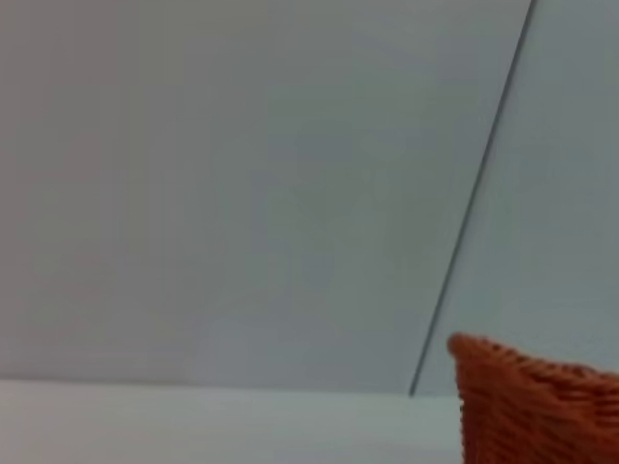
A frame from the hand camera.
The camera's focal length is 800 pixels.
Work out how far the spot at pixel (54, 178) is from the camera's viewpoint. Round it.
The depth is 49 centimeters.
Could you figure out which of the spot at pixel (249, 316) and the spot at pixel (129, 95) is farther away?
The spot at pixel (249, 316) is further.
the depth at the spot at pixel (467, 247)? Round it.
Looks like 61 centimeters.
